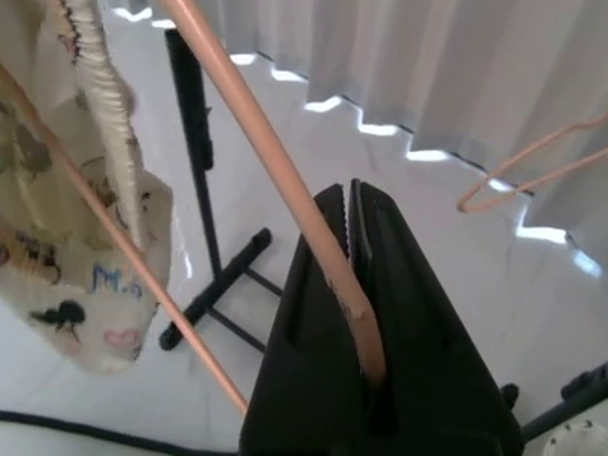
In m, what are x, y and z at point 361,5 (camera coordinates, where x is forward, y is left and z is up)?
(1.332, -0.157, 0.616)

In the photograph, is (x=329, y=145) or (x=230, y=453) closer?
(x=230, y=453)

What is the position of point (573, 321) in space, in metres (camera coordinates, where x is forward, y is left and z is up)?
(1.249, -0.687, -0.237)

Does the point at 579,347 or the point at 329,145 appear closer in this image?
the point at 579,347

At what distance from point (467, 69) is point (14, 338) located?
4.210ft

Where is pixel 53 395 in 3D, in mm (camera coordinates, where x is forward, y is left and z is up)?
(1123, 567, -380)

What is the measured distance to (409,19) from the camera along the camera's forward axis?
123.8 centimetres

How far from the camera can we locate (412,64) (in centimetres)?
136.3

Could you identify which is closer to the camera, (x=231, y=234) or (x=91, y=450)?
(x=91, y=450)

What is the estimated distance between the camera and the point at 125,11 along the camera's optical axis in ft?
5.960

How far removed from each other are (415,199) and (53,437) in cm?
107.0

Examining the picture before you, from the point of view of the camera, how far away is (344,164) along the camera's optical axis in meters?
1.480

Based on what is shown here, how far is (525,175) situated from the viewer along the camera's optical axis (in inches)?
49.03

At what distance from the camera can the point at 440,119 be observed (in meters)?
1.341

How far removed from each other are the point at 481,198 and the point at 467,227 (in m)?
0.094

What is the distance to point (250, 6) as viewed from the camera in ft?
5.076

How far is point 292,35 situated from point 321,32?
0.170 meters

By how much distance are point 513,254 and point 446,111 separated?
42.7cm

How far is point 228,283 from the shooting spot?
1266 mm

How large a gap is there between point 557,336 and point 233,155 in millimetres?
1019

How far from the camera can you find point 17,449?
3.493ft
